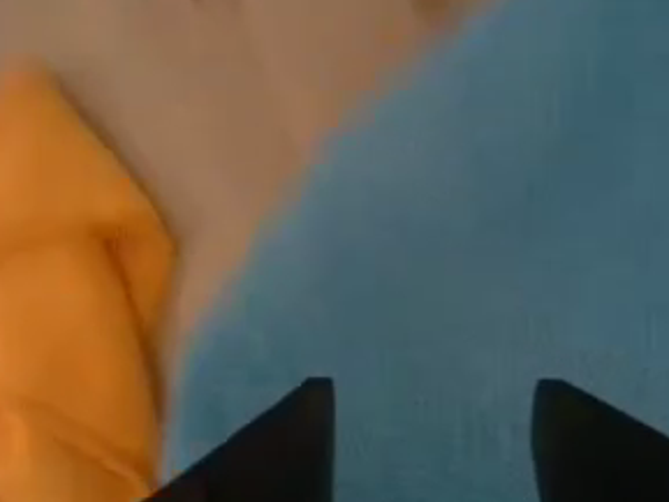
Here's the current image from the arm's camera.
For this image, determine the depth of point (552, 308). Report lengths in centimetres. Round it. roughly 17 cm
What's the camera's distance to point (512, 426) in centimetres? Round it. roughly 16 cm
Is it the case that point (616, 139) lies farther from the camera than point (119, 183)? no
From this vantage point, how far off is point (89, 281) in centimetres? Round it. roughly 20 cm
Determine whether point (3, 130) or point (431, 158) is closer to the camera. point (431, 158)
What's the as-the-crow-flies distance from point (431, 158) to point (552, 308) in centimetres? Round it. roughly 5 cm
